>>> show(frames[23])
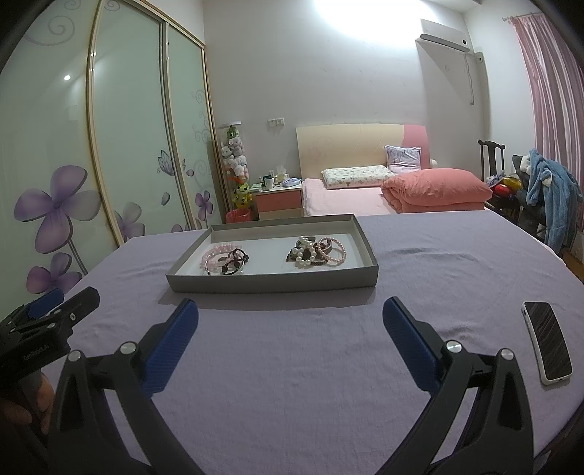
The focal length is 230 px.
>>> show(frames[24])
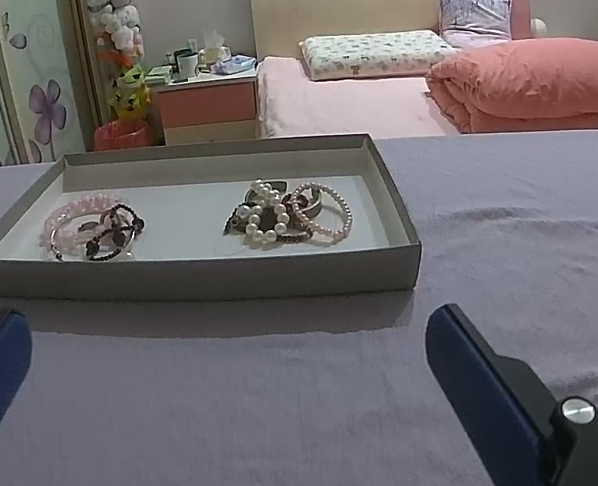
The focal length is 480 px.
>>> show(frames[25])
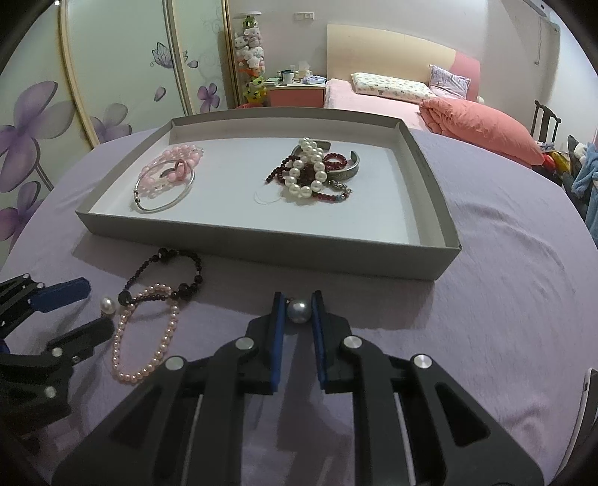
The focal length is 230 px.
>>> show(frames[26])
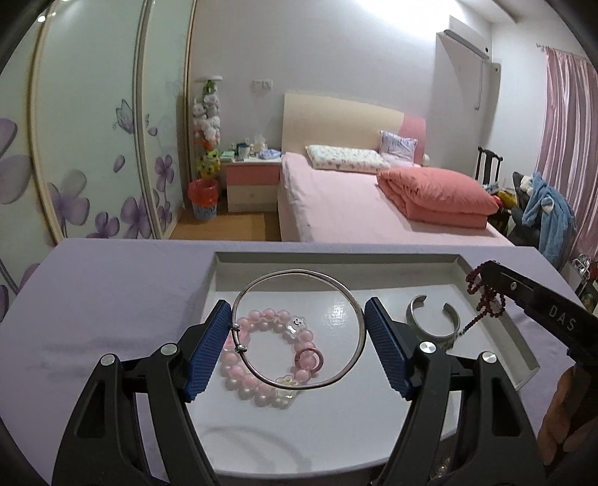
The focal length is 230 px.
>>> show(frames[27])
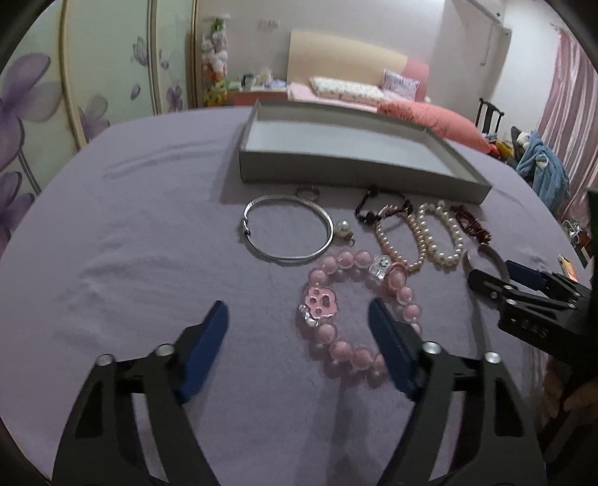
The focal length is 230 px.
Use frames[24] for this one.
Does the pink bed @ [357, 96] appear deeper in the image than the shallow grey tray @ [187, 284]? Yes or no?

Yes.

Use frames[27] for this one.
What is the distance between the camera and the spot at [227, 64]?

1561 millimetres or so.

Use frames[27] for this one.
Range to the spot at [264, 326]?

About 123 millimetres.

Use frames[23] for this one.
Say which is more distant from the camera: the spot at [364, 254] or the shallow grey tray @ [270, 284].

It would be the spot at [364, 254].

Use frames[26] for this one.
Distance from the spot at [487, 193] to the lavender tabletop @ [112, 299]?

1675 millimetres or so.

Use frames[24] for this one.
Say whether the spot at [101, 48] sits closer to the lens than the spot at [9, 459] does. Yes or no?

No.

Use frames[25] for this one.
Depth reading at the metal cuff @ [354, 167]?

Maybe 196 millimetres.

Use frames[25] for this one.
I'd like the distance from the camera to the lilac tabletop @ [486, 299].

The depth is 119 millimetres.

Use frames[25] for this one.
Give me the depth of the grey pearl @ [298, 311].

Around 115 millimetres.

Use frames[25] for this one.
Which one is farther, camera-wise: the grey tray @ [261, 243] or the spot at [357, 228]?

The farther one is the spot at [357, 228].

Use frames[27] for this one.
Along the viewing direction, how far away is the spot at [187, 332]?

78 millimetres from the camera.

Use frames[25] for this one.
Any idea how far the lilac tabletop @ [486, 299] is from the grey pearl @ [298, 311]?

Somewhere around 133 millimetres.

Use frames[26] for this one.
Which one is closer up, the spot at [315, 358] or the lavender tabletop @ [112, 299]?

The spot at [315, 358] is closer to the camera.

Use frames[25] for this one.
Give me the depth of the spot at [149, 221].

129 millimetres or so.

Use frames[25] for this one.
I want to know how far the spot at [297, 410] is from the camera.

Close to 90 millimetres.

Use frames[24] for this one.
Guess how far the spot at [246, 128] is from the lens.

Close to 2061 millimetres.

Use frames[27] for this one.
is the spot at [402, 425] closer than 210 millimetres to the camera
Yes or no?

Yes.

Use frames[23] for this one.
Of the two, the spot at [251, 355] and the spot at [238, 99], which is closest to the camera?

The spot at [251, 355] is the nearer one.

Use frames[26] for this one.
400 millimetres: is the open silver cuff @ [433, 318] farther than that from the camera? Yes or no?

No.

